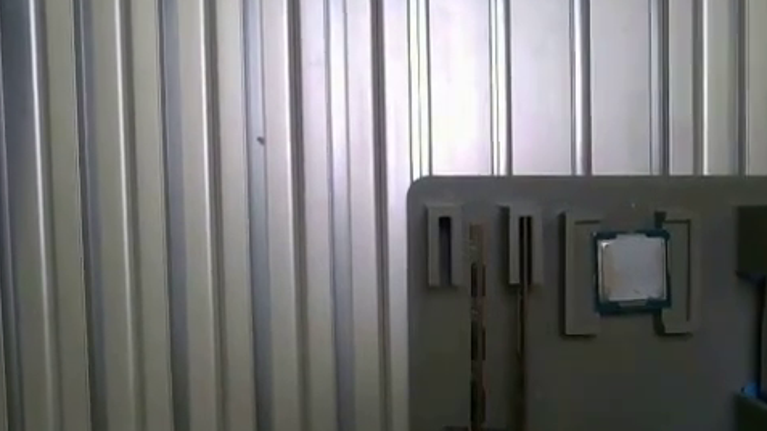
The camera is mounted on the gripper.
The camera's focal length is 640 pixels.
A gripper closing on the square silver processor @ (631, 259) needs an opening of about 3.4 centimeters.
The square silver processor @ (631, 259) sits 29.3 centimeters from the camera.
